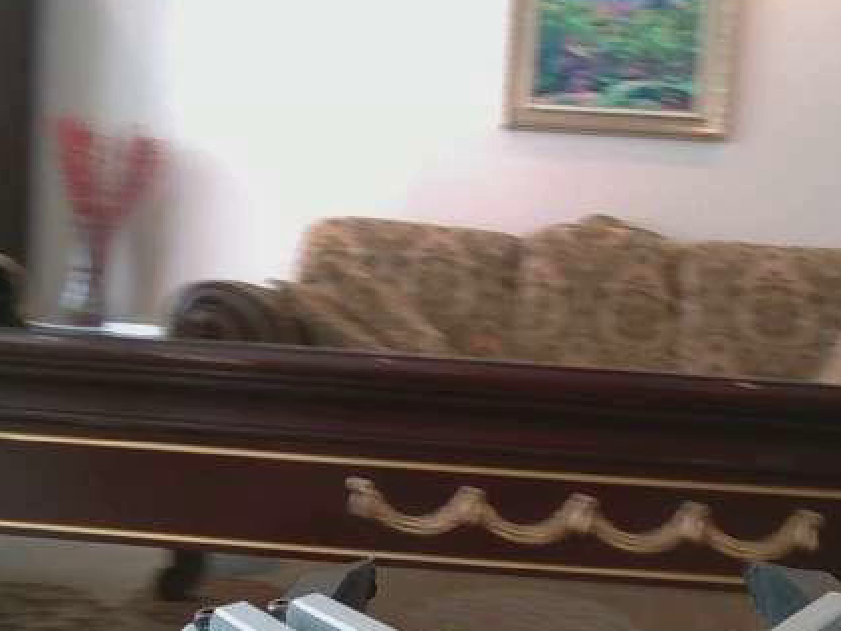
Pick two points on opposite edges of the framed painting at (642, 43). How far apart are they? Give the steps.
Physical size ≈ 81.7 cm
Edges: (509, 36), (735, 48)
Size in pixels = √((735 − 509)² + (48 − 36)²) = 226 px
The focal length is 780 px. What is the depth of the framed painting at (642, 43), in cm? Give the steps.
Depth = focal length × physical size / size in pixels = 780 × 81.7 / 226 = 282.0 cm
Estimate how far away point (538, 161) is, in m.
2.85
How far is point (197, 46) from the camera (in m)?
2.90
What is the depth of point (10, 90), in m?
2.78
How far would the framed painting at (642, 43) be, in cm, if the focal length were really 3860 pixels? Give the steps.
Depth = focal length × physical size / size in pixels = 3860 × 81.7 / 226 = 1395.4 cm
